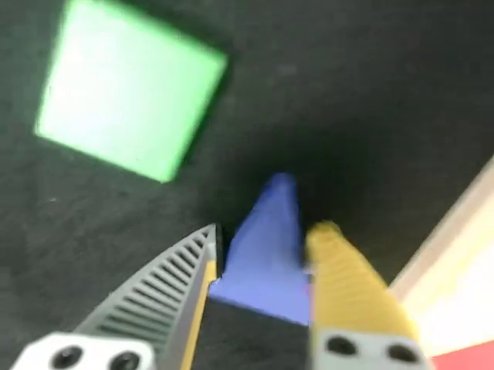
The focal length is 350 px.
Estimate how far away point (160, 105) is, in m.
0.080
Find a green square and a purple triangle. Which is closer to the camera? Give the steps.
Green square: pixel (133, 82), depth ≈ 7.8 cm
Purple triangle: pixel (263, 280), depth ≈ 11.5 cm
Depths: 7.8 < 11.5
Closer: green square
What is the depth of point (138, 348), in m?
0.070
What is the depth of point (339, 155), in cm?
9.5
